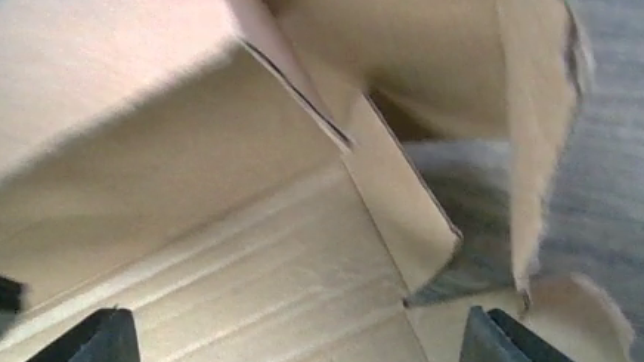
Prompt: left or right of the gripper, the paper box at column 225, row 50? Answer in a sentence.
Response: Compared with the jaws, the paper box at column 225, row 50 is off to the left.

